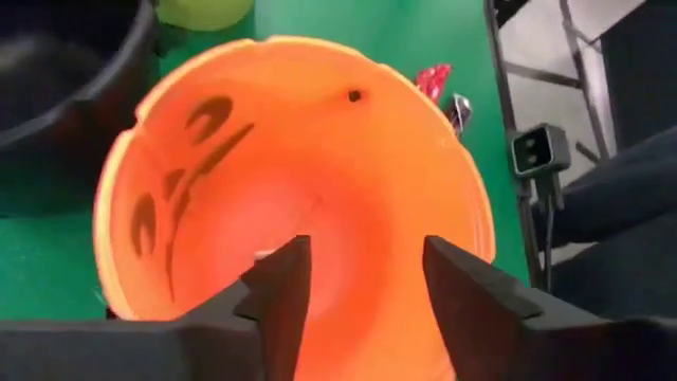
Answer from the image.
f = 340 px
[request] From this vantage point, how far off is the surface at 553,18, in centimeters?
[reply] 202.6 cm
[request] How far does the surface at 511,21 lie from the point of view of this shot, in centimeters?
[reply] 187.8 cm
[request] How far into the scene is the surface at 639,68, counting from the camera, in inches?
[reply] 69.1 in
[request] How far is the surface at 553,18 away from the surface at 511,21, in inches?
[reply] 14.7 in
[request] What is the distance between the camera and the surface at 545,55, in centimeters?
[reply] 188.7 cm
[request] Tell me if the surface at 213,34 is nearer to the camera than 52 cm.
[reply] Yes
